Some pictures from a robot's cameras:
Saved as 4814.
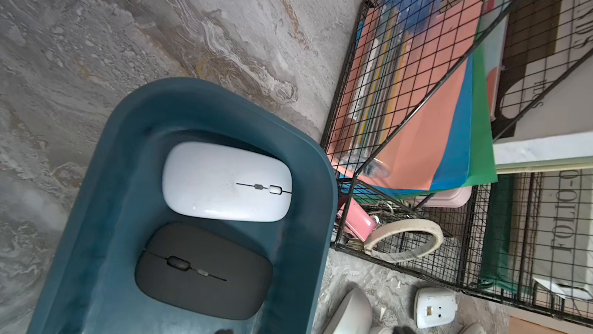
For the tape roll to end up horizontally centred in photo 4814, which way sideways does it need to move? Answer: left
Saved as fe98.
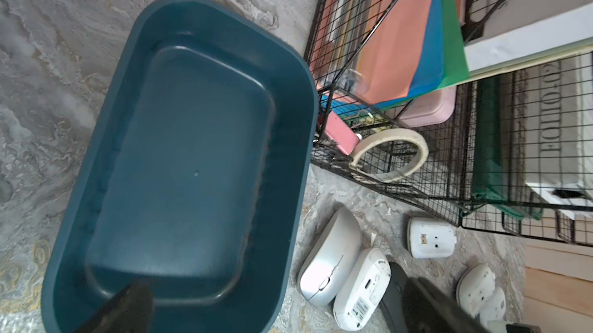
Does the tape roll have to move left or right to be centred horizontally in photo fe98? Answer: left
